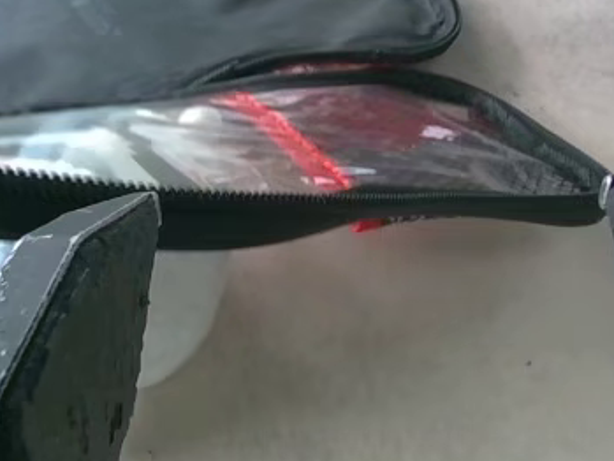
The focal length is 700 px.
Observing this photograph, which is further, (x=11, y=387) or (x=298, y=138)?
(x=298, y=138)

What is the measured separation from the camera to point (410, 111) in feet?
0.87

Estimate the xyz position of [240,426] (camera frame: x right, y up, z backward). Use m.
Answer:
(-0.019, -0.056, -0.205)

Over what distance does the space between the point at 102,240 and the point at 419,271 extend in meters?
0.17

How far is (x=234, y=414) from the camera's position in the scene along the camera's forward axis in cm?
20.8

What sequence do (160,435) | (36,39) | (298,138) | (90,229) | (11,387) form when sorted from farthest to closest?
(36,39)
(298,138)
(160,435)
(90,229)
(11,387)

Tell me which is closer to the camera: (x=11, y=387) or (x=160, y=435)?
(x=11, y=387)

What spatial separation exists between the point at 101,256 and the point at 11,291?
11 millimetres

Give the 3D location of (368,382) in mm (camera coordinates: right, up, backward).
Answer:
(19, -46, -214)

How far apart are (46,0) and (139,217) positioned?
27.0 cm

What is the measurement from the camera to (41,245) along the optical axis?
0.248ft

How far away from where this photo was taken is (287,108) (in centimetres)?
26.5

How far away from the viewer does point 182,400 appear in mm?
210

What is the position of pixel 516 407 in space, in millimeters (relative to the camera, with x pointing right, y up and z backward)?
(62, -52, -209)

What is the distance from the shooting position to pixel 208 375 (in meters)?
0.21

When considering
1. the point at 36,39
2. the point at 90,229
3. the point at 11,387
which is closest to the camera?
the point at 11,387

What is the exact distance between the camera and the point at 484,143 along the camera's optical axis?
9.82 inches

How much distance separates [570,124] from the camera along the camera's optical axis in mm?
277

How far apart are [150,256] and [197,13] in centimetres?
24.0

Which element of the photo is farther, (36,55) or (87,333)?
(36,55)

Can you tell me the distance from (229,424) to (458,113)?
14.4 centimetres

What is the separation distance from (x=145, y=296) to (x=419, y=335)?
142 millimetres

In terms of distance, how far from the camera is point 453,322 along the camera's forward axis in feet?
0.74
